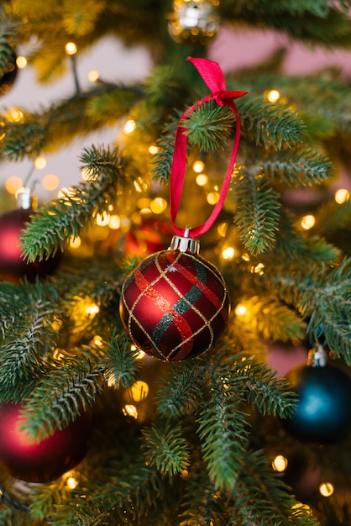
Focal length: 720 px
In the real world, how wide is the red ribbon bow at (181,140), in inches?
Close to 1.4in.
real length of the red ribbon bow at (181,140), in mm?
close to 98mm
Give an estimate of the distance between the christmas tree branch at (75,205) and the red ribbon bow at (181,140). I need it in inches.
Best guess: 2.8in.
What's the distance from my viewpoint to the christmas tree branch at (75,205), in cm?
Close to 41.7cm.
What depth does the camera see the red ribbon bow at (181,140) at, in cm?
Estimated at 40.9cm.
